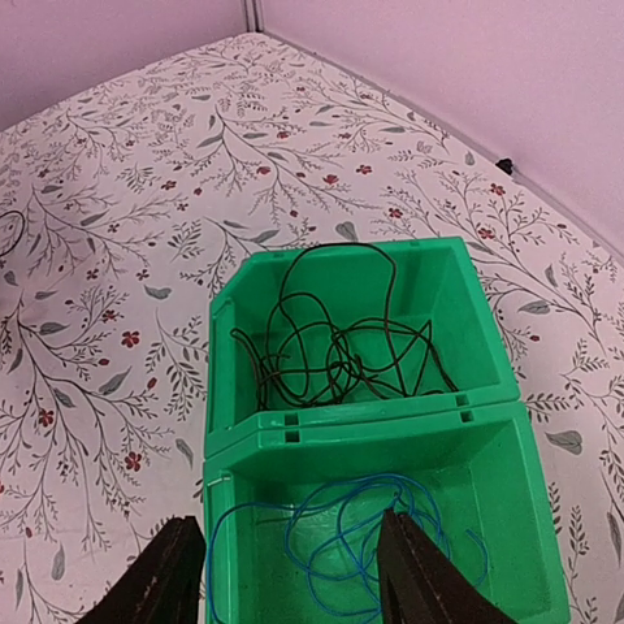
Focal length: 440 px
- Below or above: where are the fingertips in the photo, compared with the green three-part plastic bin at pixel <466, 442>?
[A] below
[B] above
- [A] below
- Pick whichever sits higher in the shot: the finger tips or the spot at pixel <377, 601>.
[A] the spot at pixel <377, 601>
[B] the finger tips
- [B] the finger tips
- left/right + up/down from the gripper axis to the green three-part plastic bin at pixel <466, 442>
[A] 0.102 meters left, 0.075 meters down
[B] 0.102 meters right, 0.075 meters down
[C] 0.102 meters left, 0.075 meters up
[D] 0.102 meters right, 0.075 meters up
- [B] 0.102 meters right, 0.075 meters down
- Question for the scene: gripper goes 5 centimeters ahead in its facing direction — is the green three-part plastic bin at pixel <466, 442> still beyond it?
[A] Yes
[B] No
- [A] Yes
